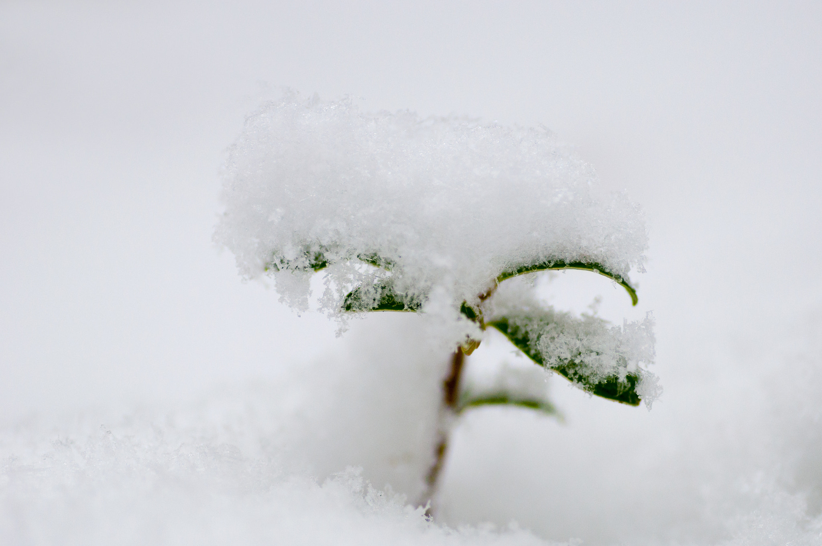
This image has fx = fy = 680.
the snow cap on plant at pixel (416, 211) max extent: 54 mm
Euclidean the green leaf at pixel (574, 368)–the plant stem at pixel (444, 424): 27 mm
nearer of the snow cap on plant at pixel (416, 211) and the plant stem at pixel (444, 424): the snow cap on plant
